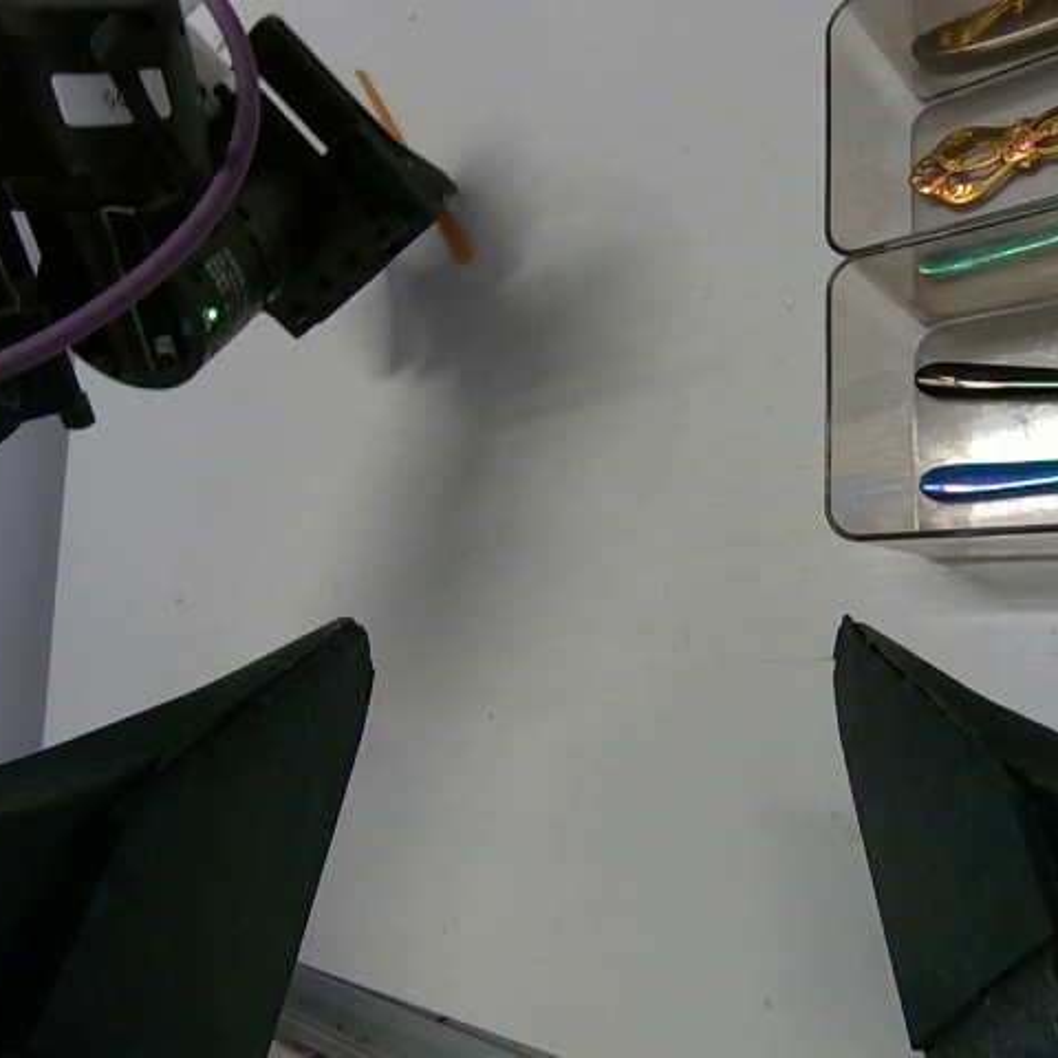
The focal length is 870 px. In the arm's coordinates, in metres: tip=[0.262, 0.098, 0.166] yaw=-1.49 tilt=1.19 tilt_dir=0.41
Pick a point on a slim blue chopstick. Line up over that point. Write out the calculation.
Slim blue chopstick: pixel (973, 483)
Where the gripper would land: (936, 668)
Error right in the picture ≈ 0.017 m
Error up in the picture ≈ 0.056 m
Picture right, in the arm's axes = (cos(yaw), sin(yaw)) = (cos(-1.49), sin(-1.49)) = (0.081, -0.997)
Picture up, in the arm's axes = (-sin(yaw), cos(yaw)) = (0.997, 0.081)
Move = error right × picture right + error up × picture up = 0.017 × (0.081, -0.997) + 0.056 × (0.997, 0.081) = (0.057, -0.012) m
New position = tip + move = (0.262, 0.098) + (0.057, -0.012) = (0.319, 0.086) m
Length of the move = √(0.057² + (-0.012)²) = 0.058 m
Lined up already (within 0.02 m)? 0.058 ≥ 0.02, so no
